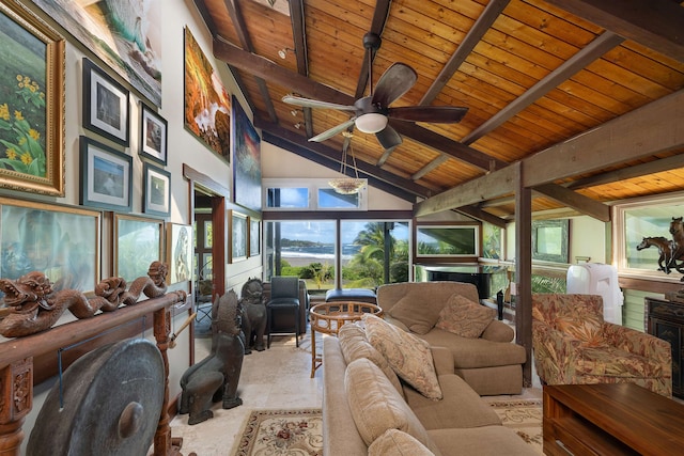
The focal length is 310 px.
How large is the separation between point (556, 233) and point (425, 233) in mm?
2658

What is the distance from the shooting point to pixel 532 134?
3.18m

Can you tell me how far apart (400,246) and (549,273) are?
9.91 ft

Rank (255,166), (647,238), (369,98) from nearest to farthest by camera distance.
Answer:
1. (369,98)
2. (647,238)
3. (255,166)

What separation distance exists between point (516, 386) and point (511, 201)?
319 cm

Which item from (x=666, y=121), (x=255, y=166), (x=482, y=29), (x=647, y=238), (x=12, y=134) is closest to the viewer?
(x=12, y=134)

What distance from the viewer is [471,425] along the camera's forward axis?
174cm

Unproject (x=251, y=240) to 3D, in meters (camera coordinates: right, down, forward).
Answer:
(-1.67, 0.24, 5.73)

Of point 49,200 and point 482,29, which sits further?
point 482,29

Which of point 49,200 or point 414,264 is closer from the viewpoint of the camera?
point 49,200

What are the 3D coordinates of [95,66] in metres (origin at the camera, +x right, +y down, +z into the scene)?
(-1.34, -0.88, 1.69)

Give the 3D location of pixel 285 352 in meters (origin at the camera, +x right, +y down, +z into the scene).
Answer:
(-0.75, 1.68, 4.16)

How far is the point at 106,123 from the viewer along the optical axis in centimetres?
180

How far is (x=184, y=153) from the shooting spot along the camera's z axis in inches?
117

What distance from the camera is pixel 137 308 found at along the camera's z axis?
4.74 feet

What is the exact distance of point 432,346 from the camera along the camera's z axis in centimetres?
265

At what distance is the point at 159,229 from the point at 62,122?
1129 millimetres

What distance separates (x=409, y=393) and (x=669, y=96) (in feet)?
7.76

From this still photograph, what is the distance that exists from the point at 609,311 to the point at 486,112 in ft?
9.08

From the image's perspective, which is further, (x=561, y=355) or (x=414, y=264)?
(x=414, y=264)

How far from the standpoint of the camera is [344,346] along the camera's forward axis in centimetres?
188

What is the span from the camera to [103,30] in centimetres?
180

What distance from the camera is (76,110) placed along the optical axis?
1592 mm
